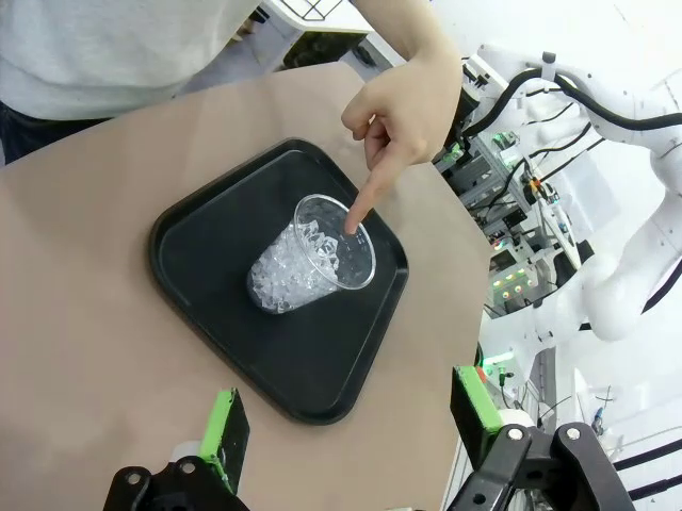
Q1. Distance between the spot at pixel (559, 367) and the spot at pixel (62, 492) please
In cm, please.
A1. 300 cm

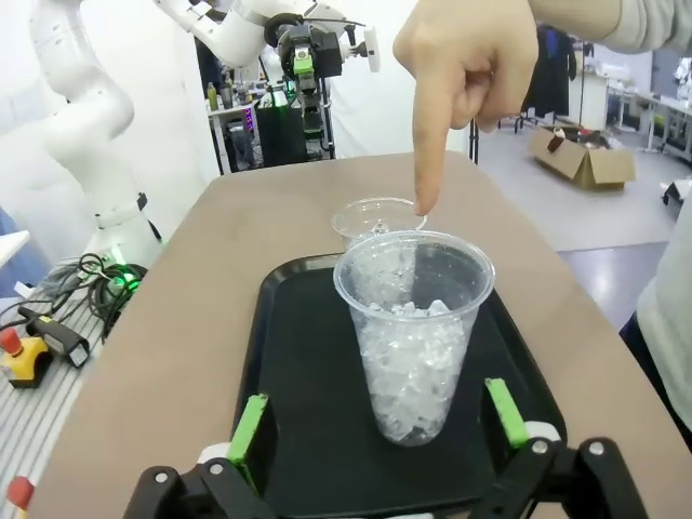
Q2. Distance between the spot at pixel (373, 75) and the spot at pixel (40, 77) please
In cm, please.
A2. 198 cm

